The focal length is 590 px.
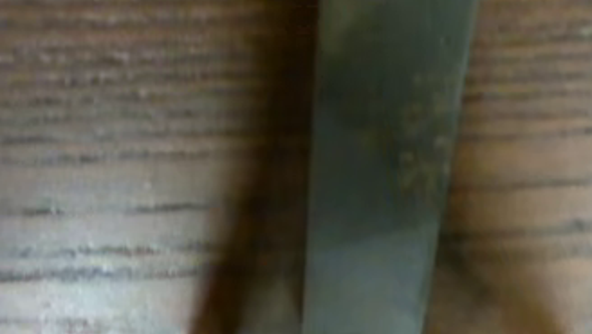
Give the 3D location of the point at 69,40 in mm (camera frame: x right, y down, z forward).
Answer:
(-27, -15, 76)

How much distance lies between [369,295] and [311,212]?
13 mm

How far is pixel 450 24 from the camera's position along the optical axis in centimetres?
6.0

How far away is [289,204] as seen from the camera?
82 mm

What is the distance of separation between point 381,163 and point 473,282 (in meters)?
0.030

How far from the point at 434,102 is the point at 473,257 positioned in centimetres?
3.0

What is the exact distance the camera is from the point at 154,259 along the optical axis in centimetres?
8.9

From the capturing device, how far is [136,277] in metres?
0.091

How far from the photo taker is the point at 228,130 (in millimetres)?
79

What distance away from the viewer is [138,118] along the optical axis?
0.080 meters

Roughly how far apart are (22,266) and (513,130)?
0.241ft

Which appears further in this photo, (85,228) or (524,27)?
(85,228)

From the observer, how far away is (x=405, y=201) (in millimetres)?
68

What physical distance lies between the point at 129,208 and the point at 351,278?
0.034m

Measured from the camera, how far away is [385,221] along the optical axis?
0.069 m

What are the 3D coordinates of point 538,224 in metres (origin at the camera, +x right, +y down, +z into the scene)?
(0.034, 0.008, 0.079)

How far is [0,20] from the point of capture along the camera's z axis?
0.251ft

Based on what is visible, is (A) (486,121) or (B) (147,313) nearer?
(A) (486,121)

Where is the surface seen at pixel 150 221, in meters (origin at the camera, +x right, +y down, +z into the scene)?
(-0.020, 0.008, 0.087)
